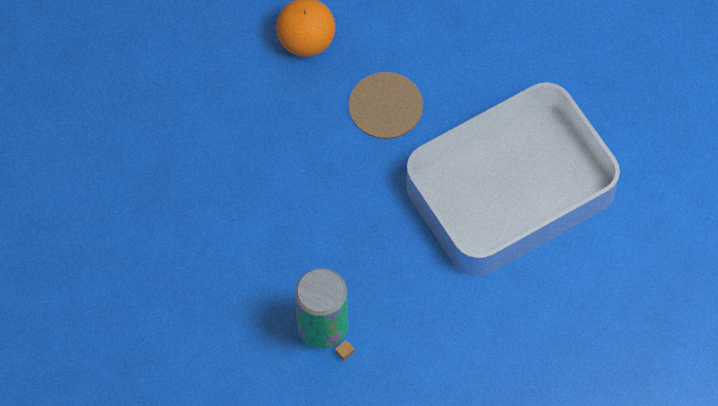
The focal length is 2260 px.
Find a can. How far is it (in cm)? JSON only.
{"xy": [322, 308], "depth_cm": 284.0}
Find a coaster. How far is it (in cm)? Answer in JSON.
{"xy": [385, 105], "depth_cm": 309.5}
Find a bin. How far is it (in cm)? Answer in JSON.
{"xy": [511, 178], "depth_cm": 304.7}
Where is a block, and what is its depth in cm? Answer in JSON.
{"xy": [345, 350], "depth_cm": 293.3}
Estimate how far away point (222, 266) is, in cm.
299.8
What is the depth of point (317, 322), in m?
2.862
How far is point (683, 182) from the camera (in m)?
3.047
